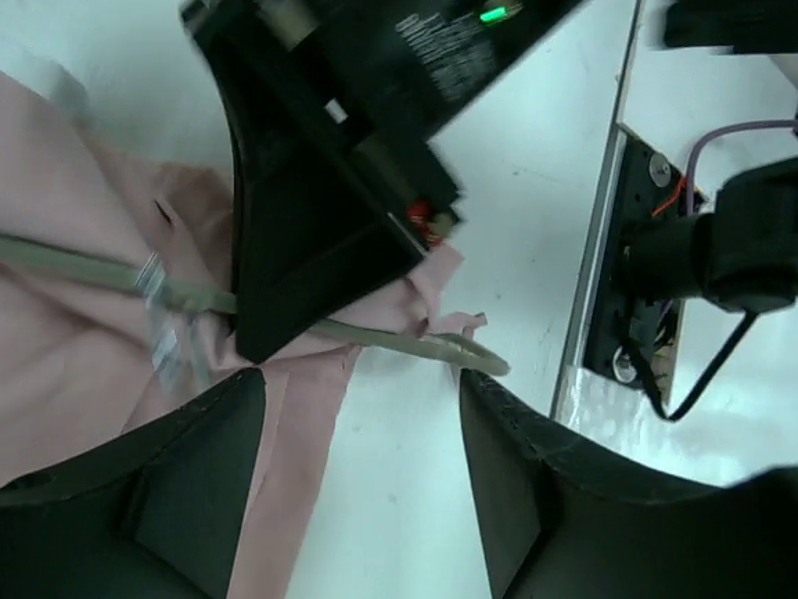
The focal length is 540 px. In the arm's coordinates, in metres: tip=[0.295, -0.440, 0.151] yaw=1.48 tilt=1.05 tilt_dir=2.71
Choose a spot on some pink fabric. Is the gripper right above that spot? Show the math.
Pink fabric: pixel (43, 369)
Where the gripper would land: (228, 371)
Error right in the image ≈ -0.077 m
Error up in the image ≈ 0.002 m
Image right, in the arm's axes = (cos(yaw), sin(yaw)) = (cos(1.48), sin(1.48)) = (0.091, 0.996)
Image up, in the arm's axes = (-sin(yaw), cos(yaw)) = (-0.996, 0.091)
Move = error right · image right + error up · image up = -0.077 · (0.091, 0.996) + 0.002 · (-0.996, 0.091) = (-0.009, -0.077) m
Target = tip + move = (0.295, -0.440) + (-0.009, -0.077) = (0.286, -0.517) m
Length of the move = √((-0.009)² + (-0.077)²) = 0.078 m
Lined up (within 0.02 m)? 0.078 ≥ 0.02, so no
